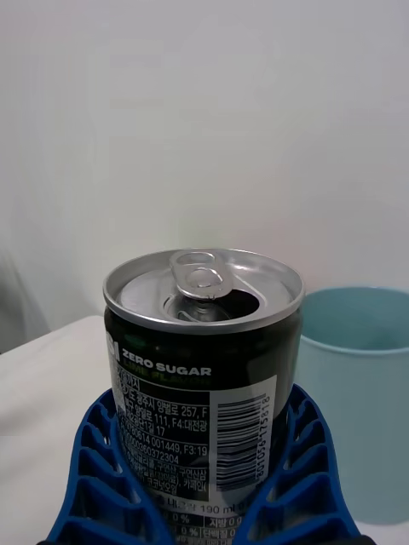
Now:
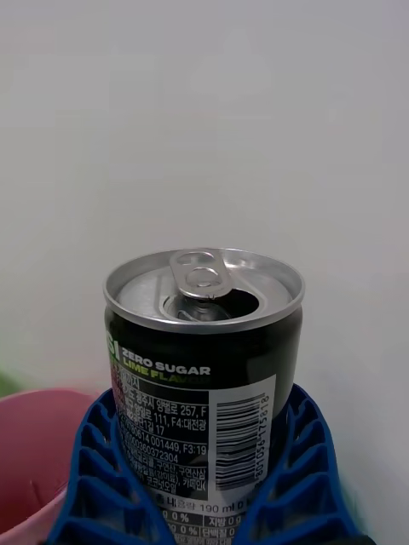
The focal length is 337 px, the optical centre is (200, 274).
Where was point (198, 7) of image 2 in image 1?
[379, 36]
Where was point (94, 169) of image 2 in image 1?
[296, 133]
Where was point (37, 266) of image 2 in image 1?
[247, 195]
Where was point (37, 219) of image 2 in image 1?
[253, 164]
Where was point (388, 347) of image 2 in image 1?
out of view
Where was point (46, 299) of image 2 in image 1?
[249, 215]
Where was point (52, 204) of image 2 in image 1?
[265, 155]
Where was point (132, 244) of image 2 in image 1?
[315, 178]
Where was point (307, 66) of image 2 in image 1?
out of view
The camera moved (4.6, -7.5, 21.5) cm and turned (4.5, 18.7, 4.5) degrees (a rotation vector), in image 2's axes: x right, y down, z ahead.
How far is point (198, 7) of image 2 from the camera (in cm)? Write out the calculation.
Match in image 1: (379, 36)
Lens distortion: too large to triangulate
Depth by eye ~ 19.6 cm
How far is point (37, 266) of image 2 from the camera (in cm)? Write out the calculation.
Match in image 1: (247, 195)
Lens distortion: small
Without the rotation = (247, 195) rotated by (-4.5, -18.7, -4.5) degrees = (131, 223)
Shift in x = 131 - 37 = 94 px
Pixels from centre = 131 - 200 = -69 px
Depth = (focal length * move right - pixels from centre * move ahead) / shift = (337 * 4.6 - (-69) * 21.5) / 94 = (1550.2 - (-1483.5)) / 94 = 3033.7 / 94 = 32.3 cm
